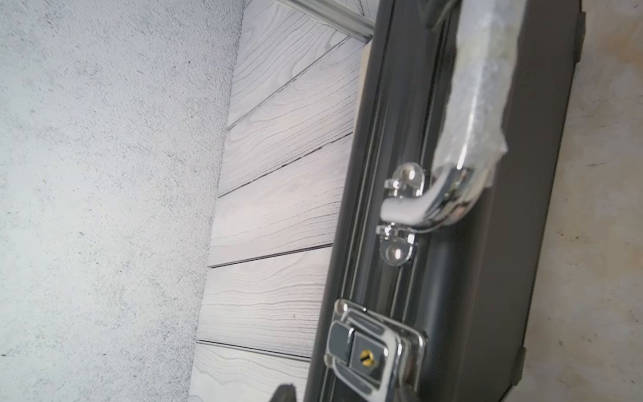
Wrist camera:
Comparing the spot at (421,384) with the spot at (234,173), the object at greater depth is the spot at (234,173).
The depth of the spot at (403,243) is 8.9 centimeters.
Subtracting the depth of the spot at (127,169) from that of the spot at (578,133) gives -28.8 centimeters.
